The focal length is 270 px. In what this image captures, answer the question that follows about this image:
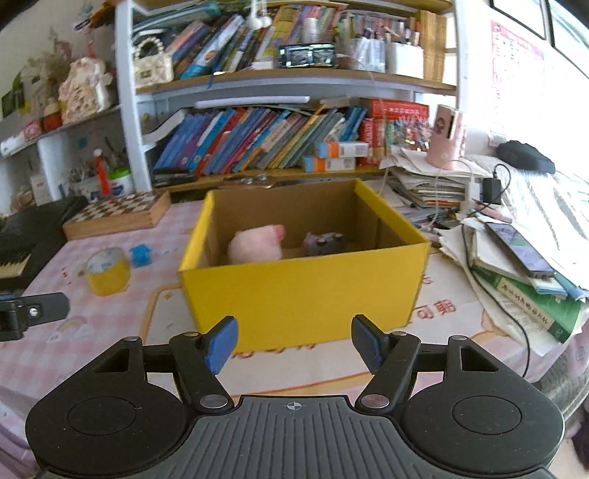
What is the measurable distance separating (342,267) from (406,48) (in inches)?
27.23

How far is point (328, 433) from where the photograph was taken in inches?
1.83

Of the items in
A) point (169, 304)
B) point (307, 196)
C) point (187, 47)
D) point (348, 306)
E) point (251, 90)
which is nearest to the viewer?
point (348, 306)

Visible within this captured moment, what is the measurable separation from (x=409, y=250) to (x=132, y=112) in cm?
70.8

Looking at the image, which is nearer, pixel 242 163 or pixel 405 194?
pixel 405 194

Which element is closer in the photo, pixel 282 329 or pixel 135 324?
pixel 282 329

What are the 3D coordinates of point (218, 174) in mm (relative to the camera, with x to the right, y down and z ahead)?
(-226, -236, 762)

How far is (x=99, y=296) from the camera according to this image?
36.9 cm

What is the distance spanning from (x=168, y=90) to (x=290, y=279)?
67.9 centimetres

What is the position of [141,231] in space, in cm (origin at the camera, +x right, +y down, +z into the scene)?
(-35.3, -5.2, 55.8)

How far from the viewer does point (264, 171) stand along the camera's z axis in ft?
2.518

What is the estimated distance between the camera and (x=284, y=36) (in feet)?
1.894

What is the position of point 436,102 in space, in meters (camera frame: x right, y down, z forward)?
(0.559, -0.604, 0.868)

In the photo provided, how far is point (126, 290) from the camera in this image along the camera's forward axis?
1.259ft

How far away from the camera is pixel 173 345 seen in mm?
82

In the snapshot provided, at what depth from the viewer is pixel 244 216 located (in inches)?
16.77

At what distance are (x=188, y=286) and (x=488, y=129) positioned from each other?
142.4 cm

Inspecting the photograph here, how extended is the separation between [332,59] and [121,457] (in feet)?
2.509

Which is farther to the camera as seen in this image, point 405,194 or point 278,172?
point 278,172

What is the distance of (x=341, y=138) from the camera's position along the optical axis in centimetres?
75.8

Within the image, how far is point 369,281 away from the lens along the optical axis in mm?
260

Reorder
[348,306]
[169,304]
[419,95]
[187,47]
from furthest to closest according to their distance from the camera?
[419,95]
[187,47]
[169,304]
[348,306]

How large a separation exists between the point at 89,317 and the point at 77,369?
0.331 ft
